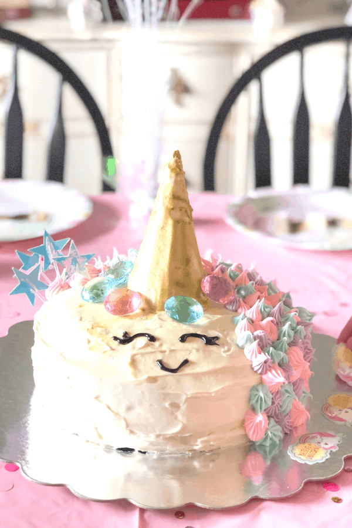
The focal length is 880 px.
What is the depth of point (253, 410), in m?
0.651
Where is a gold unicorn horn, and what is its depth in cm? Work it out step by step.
Pixel: (169, 245)
Opposite edges: (163, 308), (176, 150)
Span in pixels = sqrt((176 - 163)^2 + (308 - 150)^2) = 159 px
True span ≈ 12.1 cm
Depth = focal length * true span / span in pixels = 880 * 12.1 / 159 = 67.0 cm
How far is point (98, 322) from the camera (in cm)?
65.5
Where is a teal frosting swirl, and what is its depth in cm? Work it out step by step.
Pixel: (271, 439)
Opposite edges: (266, 455), (276, 422)
Span in pixels = sqrt((276 - 266)^2 + (455 - 422)^2) = 34 px
True span ≈ 2.6 cm
Depth = focal length * true span / span in pixels = 880 * 2.6 / 34 = 67.3 cm
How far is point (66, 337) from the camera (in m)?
0.653
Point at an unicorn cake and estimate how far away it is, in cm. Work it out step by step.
Pixel: (172, 345)
Opposite edges: (36, 315), (308, 376)
Span in pixels = sqrt((308 - 36)^2 + (376 - 315)^2) = 279 px
True span ≈ 20.7 cm
Depth = focal length * true span / span in pixels = 880 * 20.7 / 279 = 65.3 cm
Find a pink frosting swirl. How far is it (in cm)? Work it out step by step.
Pixel: (255, 425)
Opposite edges: (252, 410), (257, 441)
Span in pixels = sqrt((257 - 252)^2 + (441 - 410)^2) = 31 px
True span ≈ 2.3 cm
Depth = focal length * true span / span in pixels = 880 * 2.3 / 31 = 65.3 cm
